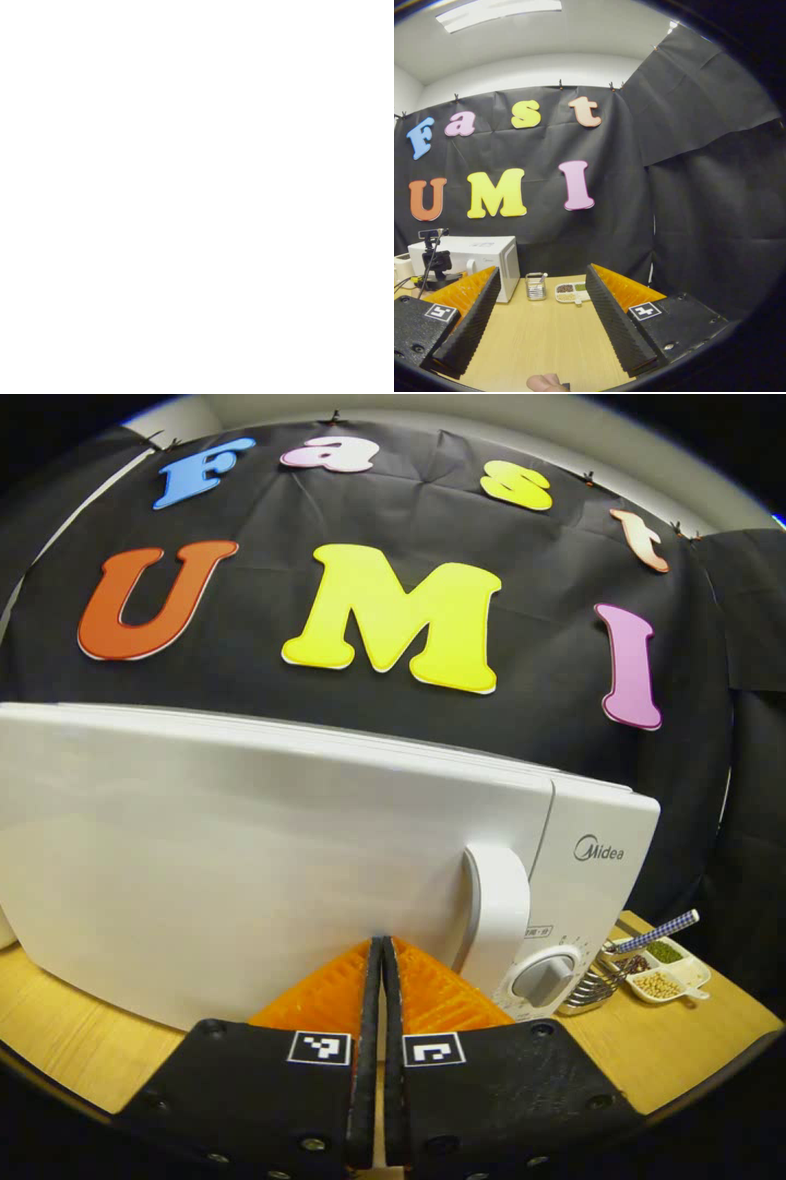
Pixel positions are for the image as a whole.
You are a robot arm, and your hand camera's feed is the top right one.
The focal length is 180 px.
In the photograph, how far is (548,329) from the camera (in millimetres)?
359

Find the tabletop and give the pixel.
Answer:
(534, 343)

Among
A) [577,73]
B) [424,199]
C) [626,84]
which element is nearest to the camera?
[424,199]

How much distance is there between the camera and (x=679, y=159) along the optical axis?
0.773 metres

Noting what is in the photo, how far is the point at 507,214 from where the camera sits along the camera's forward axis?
86.6cm

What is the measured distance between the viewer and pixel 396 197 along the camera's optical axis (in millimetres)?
624

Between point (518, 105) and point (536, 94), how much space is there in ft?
0.549

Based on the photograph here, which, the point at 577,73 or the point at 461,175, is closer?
the point at 461,175

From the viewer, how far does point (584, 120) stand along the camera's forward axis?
39.58 inches

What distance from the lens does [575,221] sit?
92.7cm

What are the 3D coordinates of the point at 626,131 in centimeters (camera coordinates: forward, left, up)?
(104.2, -25.7, 46.0)

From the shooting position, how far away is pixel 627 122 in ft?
3.460

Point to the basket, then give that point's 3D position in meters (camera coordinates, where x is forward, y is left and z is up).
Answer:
(535, 286), at (0.605, 0.194, -0.423)

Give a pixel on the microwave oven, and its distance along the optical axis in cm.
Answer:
(482, 260), 45.9 cm

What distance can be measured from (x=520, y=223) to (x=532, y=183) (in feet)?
0.841

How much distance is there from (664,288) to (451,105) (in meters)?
1.947

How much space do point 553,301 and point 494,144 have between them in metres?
0.984

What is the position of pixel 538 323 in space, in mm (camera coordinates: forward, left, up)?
(386, 117, -442)

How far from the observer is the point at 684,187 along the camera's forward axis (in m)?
0.768

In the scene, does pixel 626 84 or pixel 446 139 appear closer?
pixel 446 139
